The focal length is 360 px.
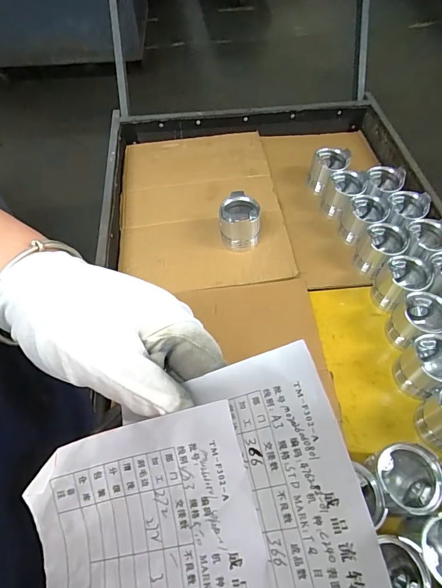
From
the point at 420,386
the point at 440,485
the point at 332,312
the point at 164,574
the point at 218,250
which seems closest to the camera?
the point at 164,574

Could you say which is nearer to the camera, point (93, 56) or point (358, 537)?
point (358, 537)

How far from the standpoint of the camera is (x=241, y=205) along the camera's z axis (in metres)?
0.771

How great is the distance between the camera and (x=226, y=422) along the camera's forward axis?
0.515 ft

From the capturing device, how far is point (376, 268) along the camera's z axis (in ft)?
2.440

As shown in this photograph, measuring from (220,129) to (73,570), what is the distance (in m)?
1.060

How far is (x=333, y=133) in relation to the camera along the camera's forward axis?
1.054 meters

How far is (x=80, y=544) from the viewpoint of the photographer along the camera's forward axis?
162mm

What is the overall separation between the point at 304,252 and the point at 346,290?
0.401 feet

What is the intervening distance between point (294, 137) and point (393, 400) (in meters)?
0.768

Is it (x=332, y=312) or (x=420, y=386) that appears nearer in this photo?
(x=420, y=386)

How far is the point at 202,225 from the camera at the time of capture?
84.8 cm

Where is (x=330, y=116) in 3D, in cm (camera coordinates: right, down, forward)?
(31.2, -50.6, 103.5)

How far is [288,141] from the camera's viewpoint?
1039 mm

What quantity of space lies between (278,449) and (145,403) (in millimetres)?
61

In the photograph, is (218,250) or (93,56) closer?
(218,250)

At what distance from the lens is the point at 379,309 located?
2.387 ft

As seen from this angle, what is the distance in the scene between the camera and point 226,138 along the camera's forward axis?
1.011m

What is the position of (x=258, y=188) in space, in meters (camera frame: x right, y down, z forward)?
(0.092, -0.259, 0.892)

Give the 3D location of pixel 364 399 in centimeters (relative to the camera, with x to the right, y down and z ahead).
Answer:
(24.5, 18.1, 62.2)

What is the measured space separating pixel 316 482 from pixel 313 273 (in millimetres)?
654

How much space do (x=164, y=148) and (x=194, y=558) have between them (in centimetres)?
101.3

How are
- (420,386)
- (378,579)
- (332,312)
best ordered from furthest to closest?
(332,312) → (420,386) → (378,579)
